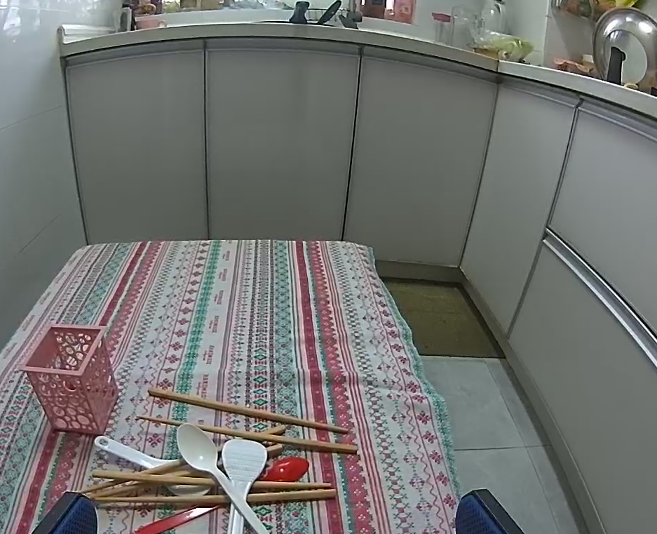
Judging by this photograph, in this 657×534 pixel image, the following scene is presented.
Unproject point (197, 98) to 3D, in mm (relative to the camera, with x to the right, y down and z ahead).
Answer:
(-337, -478, 1090)

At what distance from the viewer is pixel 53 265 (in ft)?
3.305

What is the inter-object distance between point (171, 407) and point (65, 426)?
13.0 cm

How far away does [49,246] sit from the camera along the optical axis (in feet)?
3.237

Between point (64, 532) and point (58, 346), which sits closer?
point (64, 532)

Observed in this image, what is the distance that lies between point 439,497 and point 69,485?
0.389 meters

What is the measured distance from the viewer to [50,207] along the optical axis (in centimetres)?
98.6

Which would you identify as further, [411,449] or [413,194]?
[413,194]

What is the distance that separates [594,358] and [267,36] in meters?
1.060

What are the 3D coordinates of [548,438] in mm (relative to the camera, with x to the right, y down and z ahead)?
(550, 380, 896)

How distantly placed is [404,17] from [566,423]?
1537 mm

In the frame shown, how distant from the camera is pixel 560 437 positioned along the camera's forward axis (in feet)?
2.609

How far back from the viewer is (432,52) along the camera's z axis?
1.080m

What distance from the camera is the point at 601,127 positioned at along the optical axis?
0.728 meters

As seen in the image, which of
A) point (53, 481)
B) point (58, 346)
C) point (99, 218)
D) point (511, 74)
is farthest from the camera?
point (99, 218)

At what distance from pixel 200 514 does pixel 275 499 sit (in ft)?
0.246

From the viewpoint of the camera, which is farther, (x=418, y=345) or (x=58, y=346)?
(x=418, y=345)

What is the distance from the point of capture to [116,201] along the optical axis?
1.194 metres

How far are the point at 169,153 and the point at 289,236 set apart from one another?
0.439 meters

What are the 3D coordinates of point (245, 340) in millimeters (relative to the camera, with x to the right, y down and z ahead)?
(-116, 102, 589)

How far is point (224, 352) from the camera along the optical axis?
1.838ft

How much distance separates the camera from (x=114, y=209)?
1.204 metres

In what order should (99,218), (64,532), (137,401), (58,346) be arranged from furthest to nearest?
(99,218) → (137,401) → (58,346) → (64,532)
